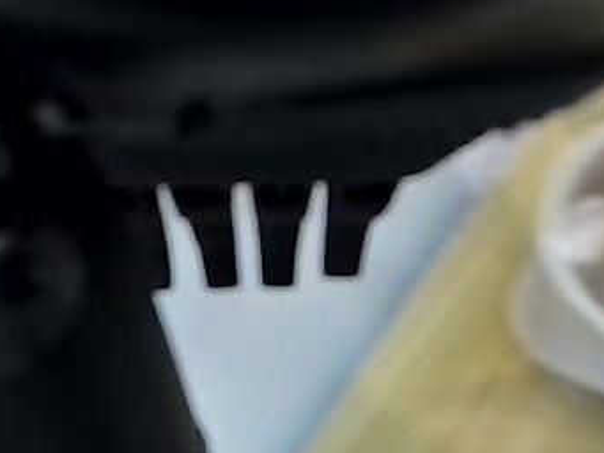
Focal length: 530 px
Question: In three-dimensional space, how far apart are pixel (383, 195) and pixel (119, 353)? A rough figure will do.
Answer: Just about 6 cm.

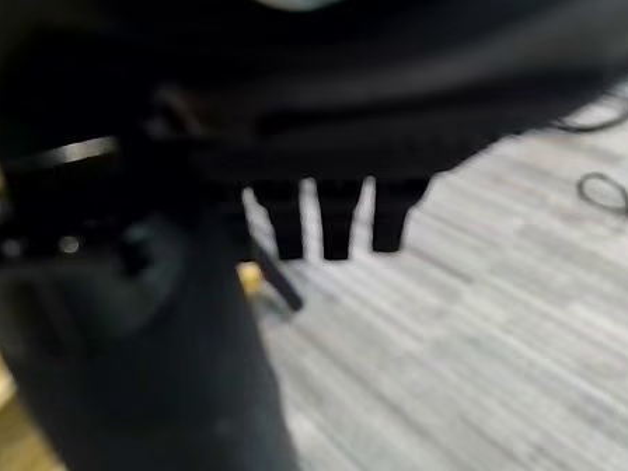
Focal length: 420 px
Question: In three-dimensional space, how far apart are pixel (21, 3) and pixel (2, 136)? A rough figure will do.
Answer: Just about 2 cm.

